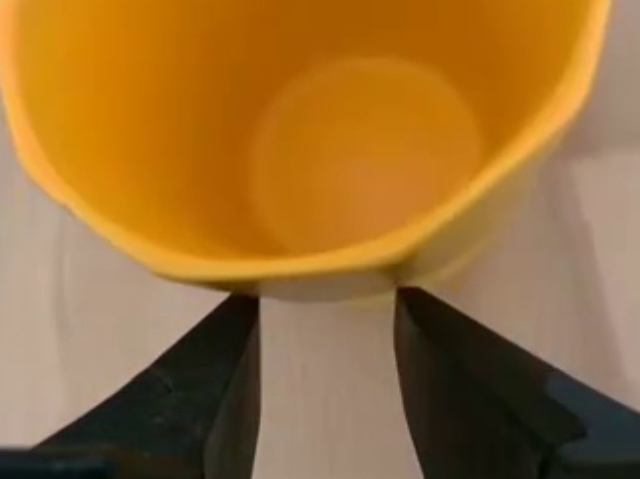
Moving straight along its axis, the tool tip reaches the level of the mug after 55 mm.
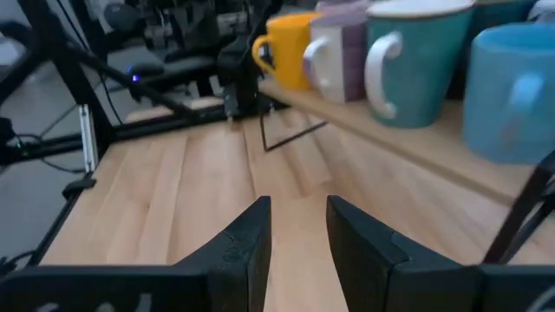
Moving straight along its axis, the tool tip reaches the level of the teal mug at [521, 104] after 92 mm.
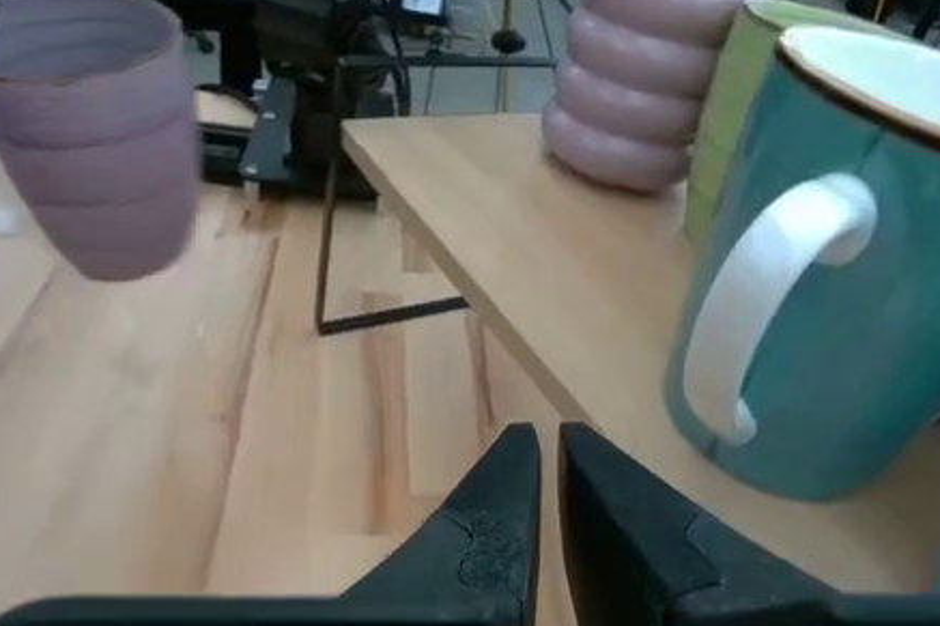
Moving straight along its axis, the tool tip reaches the level of the mug at [915, 220] after 57 mm.
